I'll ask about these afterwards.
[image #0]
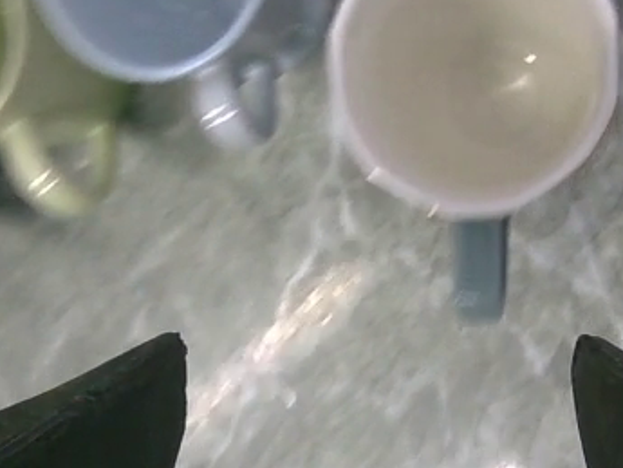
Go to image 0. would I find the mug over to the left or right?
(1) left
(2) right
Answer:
(2)
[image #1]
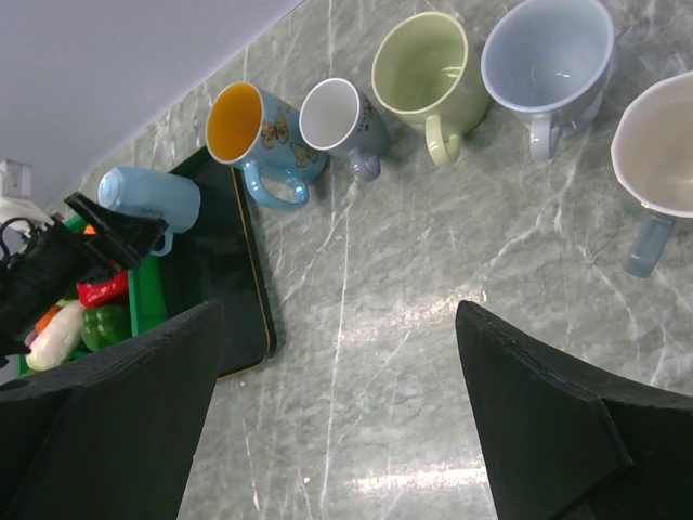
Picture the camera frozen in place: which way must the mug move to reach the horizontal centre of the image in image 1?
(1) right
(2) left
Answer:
(2)
